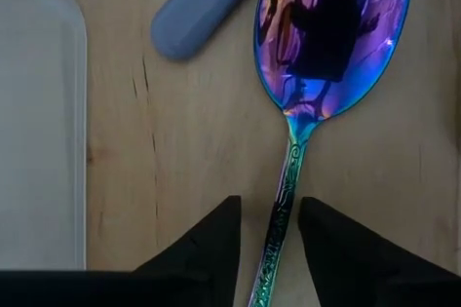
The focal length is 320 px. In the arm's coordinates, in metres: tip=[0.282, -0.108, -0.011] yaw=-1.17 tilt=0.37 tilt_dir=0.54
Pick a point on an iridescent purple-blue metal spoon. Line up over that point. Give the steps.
Iridescent purple-blue metal spoon: pixel (328, 50)
Where the gripper would land: (276, 214)
Offset right in the picture ~ 0.014 m
Offset up in the picture ~ 0.048 m
Picture right, in the arm's axes = (cos(yaw), sin(yaw)) = (cos(-1.17), sin(-1.17)) = (0.390, -0.921)
Picture up, in the arm's axes = (-sin(yaw), cos(yaw)) = (0.921, 0.390)
Move = offset right * picture right + offset up * picture up = 0.014 * (0.390, -0.921) + 0.048 * (0.921, 0.390) = (0.050, 0.006) m
Target = tip + move = (0.282, -0.108) + (0.050, 0.006) = (0.332, -0.102) m
Length of the move = sqrt(0.050**2 + 0.006**2) = 0.050 m
Lined up before the move (within 0.02 m)? 0.050 >= 0.02, so no
